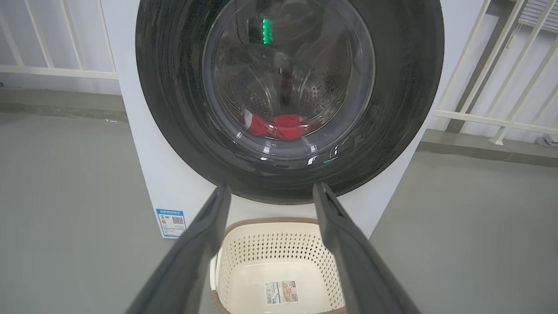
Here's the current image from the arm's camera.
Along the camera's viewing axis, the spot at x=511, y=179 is 102.2 centimeters out.
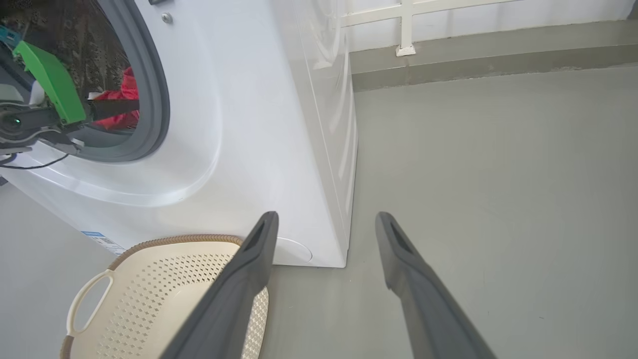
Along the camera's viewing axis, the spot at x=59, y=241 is 68.0 centimeters out.
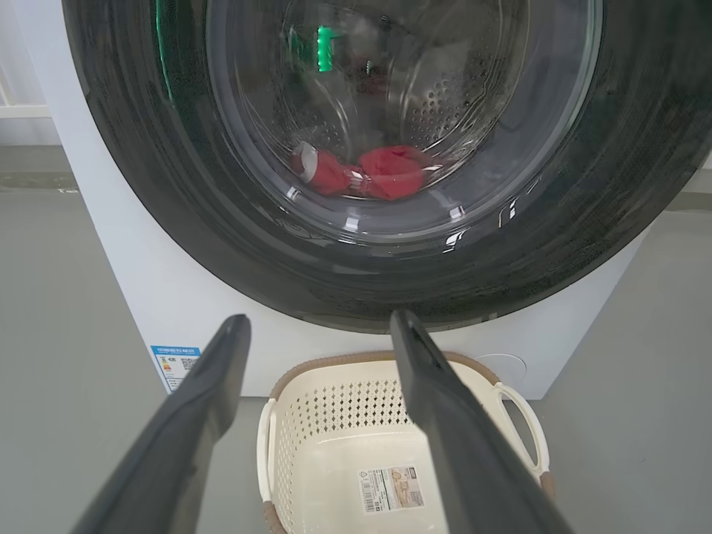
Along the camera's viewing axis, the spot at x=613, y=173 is 29.9 centimeters out.
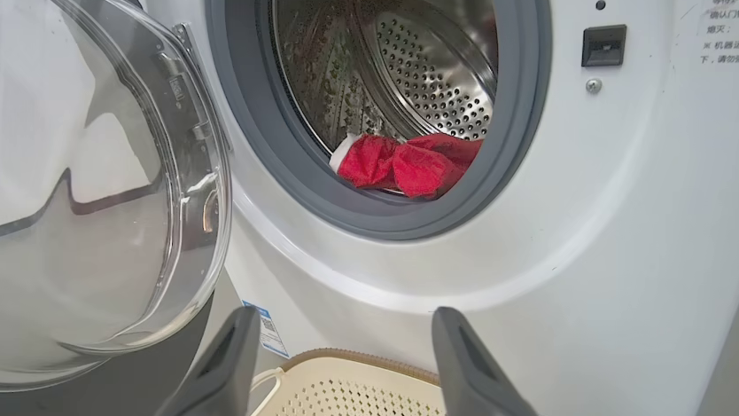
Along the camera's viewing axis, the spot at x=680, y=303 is 27.7 centimeters out.
